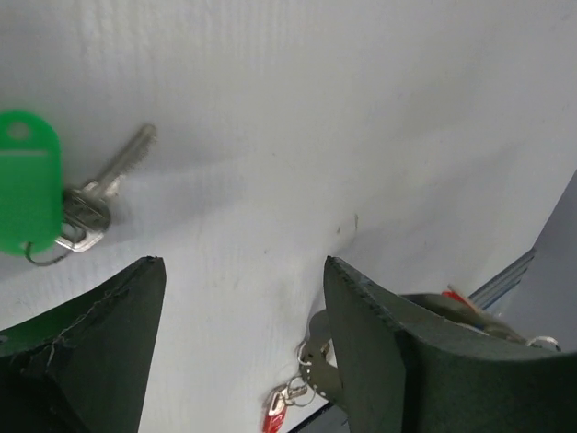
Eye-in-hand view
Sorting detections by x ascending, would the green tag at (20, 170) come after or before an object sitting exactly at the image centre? Before.
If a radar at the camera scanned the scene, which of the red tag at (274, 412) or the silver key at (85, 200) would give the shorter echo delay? The silver key.
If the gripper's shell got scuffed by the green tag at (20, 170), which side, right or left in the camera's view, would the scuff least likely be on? Right.
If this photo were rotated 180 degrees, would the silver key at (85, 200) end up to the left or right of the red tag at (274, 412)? Right.
